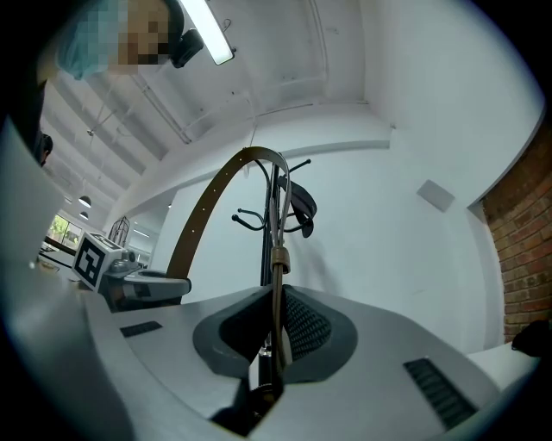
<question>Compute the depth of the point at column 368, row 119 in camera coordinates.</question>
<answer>35.0 inches.</answer>
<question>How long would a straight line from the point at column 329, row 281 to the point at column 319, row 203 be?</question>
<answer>16.6 inches.</answer>
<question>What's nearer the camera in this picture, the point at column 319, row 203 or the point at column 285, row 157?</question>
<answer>The point at column 319, row 203.</answer>
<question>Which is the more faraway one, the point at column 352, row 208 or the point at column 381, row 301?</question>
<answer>The point at column 352, row 208.</answer>
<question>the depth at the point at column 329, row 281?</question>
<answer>21.6 inches.</answer>
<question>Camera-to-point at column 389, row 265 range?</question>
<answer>19.1 inches.</answer>
